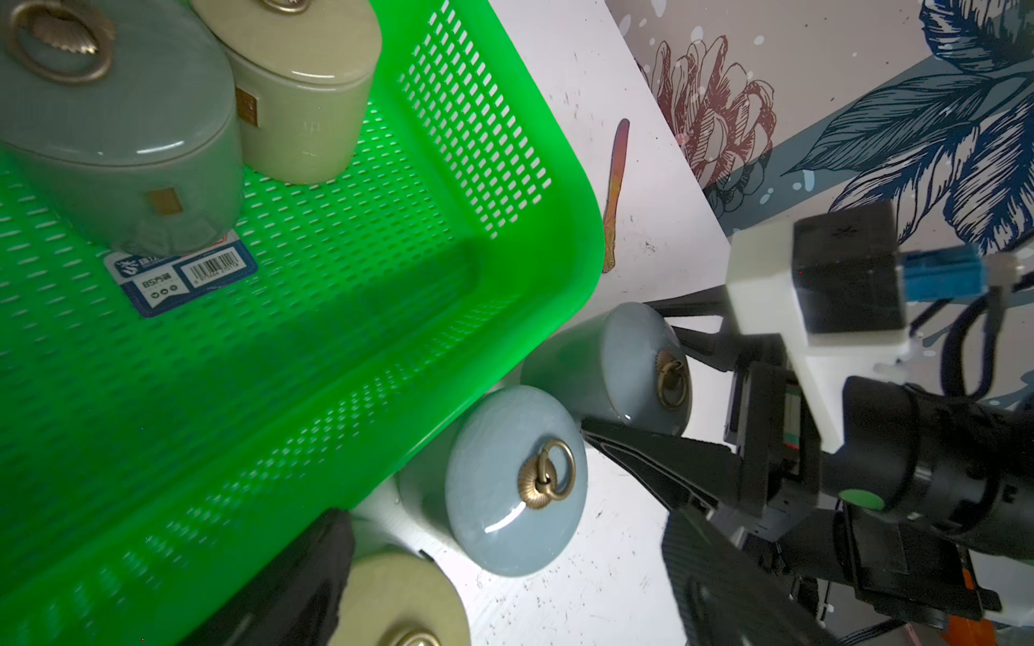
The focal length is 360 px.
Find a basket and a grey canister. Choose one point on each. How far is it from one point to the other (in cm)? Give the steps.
Basket: pixel (228, 415), depth ~ 18.6 cm
Grey canister: pixel (612, 366), depth ~ 19.7 cm
Difference in the image plane ~ 20.1 cm
Depth difference = 19.7 - 18.6 = 1.1 cm
Distance = sqrt(difference in the image plane**2 + depth difference**2) = sqrt(20.1**2 + 1.1**2) = 20.1 cm
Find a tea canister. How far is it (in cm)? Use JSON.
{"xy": [120, 133], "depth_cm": 12.3}
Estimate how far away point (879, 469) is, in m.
0.152
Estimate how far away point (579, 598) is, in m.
0.269
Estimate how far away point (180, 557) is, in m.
0.119
